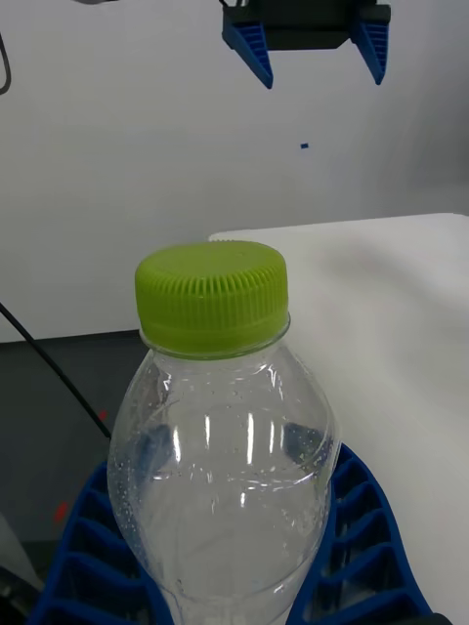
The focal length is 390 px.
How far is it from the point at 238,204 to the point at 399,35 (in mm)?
867

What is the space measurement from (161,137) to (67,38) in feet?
1.47

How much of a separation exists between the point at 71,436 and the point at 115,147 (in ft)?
3.75

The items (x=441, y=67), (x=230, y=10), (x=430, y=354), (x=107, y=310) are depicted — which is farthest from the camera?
(x=107, y=310)

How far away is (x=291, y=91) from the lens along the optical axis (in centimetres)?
150.5

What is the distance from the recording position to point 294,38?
40.8 cm

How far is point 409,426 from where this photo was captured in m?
0.34

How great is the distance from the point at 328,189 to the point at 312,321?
4.396ft

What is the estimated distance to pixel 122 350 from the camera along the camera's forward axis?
1860 millimetres

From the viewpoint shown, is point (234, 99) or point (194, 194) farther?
point (194, 194)

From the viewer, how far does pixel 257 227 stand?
1749mm

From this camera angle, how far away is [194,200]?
167.9cm

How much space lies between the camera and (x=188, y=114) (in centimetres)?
151.8

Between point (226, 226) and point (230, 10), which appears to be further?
point (226, 226)

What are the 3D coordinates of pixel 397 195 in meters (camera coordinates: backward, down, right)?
(-1.715, -0.540, 0.749)

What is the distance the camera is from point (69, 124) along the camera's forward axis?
59.13 inches

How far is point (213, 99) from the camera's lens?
149.8cm

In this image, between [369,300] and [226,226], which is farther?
[226,226]

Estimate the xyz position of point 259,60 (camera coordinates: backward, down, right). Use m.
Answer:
(-0.355, -0.239, 0.027)

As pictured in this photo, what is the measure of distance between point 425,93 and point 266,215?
794 mm

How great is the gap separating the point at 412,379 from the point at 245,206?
1.43m

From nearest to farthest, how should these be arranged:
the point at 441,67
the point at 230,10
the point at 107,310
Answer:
1. the point at 230,10
2. the point at 441,67
3. the point at 107,310

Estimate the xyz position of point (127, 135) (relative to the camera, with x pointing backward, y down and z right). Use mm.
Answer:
(-1538, -729, -415)
